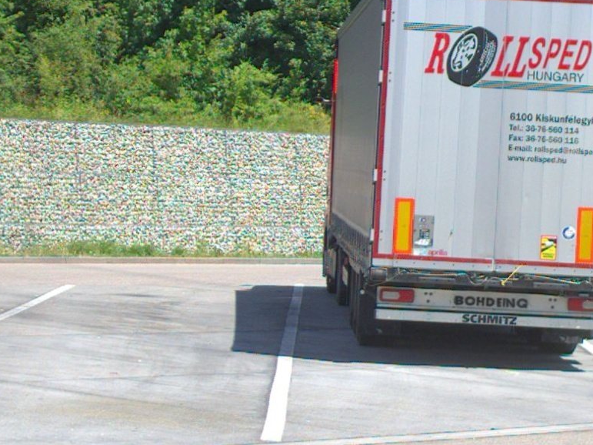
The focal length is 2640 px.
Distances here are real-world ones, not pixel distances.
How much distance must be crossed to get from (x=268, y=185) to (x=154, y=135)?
3149mm

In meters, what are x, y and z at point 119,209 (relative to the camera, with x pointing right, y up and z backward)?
(-3.49, 0.25, -52.06)

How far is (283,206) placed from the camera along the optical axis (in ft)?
181

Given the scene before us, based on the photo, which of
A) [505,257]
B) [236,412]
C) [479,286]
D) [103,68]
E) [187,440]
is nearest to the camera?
[187,440]

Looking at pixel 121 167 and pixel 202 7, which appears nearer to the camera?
pixel 121 167

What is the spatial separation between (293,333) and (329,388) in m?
7.08

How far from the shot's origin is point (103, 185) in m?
51.8

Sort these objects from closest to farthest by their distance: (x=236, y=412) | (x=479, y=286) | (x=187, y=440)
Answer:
(x=187, y=440), (x=236, y=412), (x=479, y=286)

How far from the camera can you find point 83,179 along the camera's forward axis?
51.5 m

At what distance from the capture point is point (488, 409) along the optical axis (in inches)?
875

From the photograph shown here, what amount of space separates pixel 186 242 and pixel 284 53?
8.15 m

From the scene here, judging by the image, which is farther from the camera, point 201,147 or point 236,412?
point 201,147

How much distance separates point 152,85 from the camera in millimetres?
55901

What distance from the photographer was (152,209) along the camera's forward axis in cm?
5264

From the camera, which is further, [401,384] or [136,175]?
[136,175]

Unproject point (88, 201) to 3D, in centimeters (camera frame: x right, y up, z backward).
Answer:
(-407, 41, -5152)

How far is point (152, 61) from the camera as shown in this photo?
185 feet

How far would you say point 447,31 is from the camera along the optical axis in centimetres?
2655

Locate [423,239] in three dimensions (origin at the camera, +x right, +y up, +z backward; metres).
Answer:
(1.29, -0.17, -26.69)

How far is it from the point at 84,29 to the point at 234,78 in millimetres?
4907

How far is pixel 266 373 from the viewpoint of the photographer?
81.7 feet

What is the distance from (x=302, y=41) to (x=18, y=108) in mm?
9048

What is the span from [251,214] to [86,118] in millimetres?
4534
